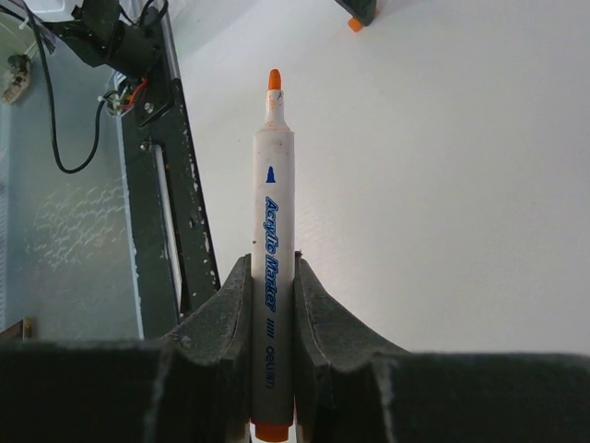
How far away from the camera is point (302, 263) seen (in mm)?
137

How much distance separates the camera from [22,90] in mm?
790

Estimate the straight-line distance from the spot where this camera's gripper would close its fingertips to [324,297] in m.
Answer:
0.047

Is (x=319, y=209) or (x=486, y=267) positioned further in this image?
(x=319, y=209)

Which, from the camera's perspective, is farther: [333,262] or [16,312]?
[16,312]

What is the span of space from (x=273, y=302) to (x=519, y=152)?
0.887 feet

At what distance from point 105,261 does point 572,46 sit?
0.549 metres

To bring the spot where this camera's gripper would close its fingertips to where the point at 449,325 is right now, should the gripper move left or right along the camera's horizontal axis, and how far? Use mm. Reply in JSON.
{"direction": "right", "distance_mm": 123}

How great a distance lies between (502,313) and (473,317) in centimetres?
2.0

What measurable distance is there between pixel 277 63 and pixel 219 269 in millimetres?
240

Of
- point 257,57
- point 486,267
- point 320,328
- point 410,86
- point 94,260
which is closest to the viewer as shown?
point 320,328

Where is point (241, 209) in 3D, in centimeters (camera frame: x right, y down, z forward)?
(-5.9, -1.4, 43.1)

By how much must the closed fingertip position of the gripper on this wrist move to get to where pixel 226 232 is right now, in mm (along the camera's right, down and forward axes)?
(-68, -5, 285)

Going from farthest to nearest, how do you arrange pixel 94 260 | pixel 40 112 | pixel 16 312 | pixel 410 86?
pixel 40 112, pixel 16 312, pixel 94 260, pixel 410 86

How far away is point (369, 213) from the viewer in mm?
354

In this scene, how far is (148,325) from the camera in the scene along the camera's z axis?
459mm

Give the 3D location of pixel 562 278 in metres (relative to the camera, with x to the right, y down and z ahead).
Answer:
(0.180, 0.038, 0.272)

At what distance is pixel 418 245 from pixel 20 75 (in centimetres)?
85.5

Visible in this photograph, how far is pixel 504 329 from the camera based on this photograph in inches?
11.13

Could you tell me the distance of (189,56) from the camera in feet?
1.767

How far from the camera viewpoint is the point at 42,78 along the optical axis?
0.767m

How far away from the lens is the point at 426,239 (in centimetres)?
32.4

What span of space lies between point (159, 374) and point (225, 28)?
550mm

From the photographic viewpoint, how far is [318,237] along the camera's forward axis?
375 mm

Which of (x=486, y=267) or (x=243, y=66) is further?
(x=243, y=66)

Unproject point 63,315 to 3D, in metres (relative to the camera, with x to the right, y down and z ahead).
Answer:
(-0.333, 0.134, 0.554)

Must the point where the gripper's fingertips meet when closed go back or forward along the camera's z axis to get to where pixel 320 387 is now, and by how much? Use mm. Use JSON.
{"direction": "back", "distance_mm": 95}
